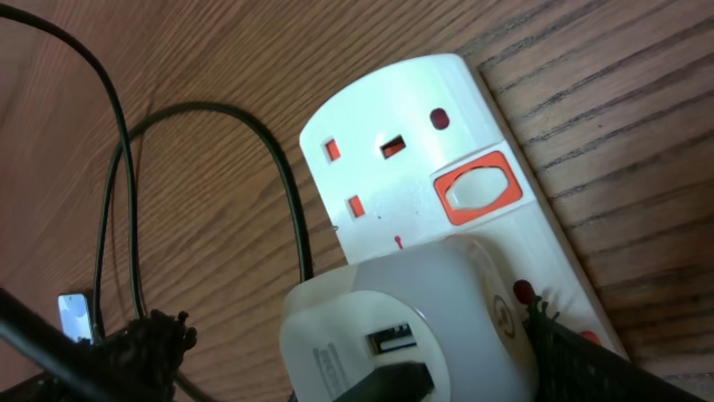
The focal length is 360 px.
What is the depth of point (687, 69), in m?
0.096
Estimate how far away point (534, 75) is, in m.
0.116
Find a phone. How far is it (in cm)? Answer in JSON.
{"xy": [73, 303], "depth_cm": 33.2}
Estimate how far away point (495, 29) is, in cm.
12.2
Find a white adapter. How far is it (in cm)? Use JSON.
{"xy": [413, 306], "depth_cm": 8.1}
